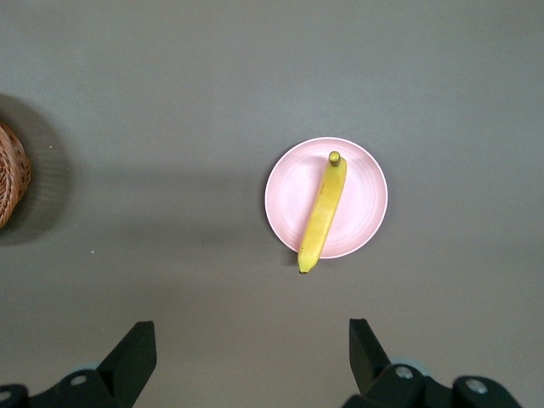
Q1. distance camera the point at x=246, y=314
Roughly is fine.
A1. 0.59 m.

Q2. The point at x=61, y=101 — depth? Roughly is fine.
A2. 0.52 m.

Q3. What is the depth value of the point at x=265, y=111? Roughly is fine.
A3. 0.53 m.

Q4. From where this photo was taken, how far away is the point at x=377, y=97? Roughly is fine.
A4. 0.52 m.

